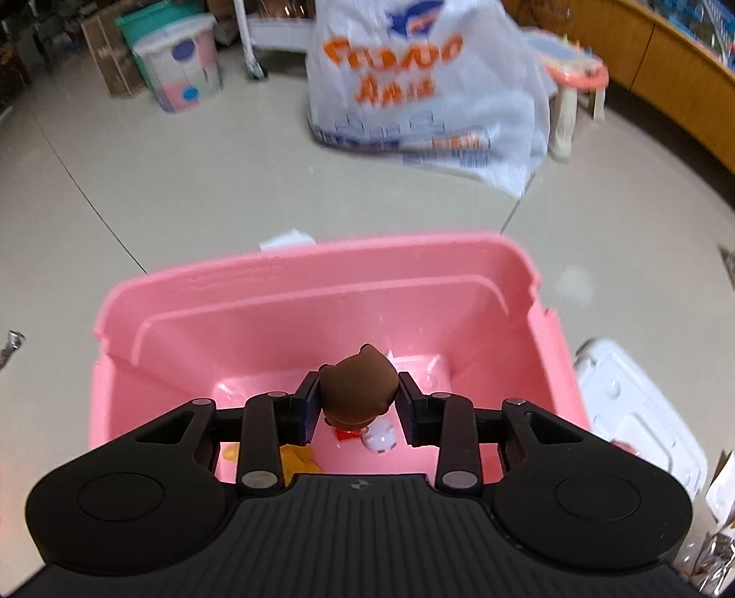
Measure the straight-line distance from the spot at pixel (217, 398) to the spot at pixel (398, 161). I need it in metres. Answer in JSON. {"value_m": 0.386}
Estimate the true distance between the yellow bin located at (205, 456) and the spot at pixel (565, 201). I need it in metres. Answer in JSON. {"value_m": null}
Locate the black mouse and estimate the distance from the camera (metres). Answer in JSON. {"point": null, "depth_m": null}
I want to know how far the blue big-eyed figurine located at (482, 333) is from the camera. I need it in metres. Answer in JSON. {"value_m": null}
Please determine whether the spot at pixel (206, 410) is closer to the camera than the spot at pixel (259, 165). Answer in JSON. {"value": true}
